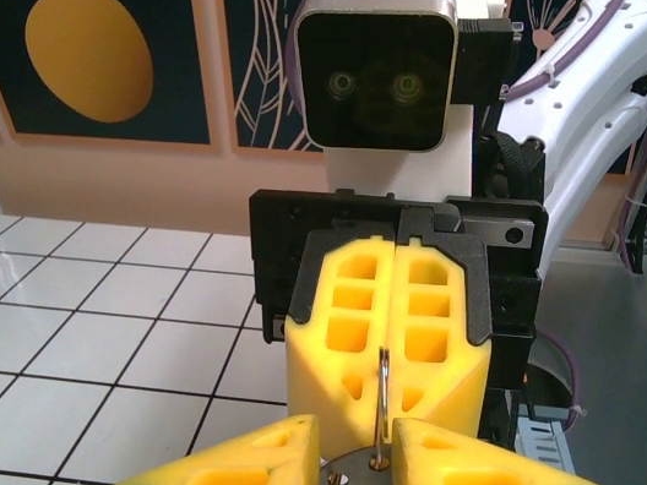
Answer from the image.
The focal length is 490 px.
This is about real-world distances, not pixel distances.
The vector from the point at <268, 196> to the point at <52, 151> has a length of 74.3cm.
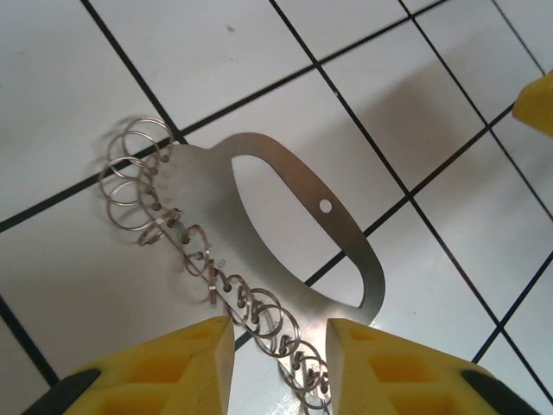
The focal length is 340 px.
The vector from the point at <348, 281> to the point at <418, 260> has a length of 5.0cm.
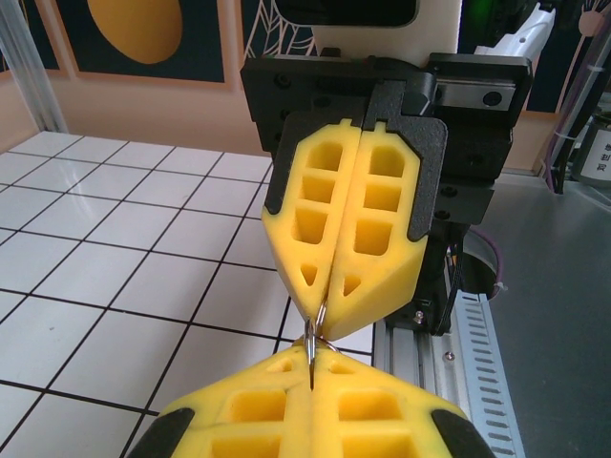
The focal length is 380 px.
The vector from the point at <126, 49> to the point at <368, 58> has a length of 73.0cm.
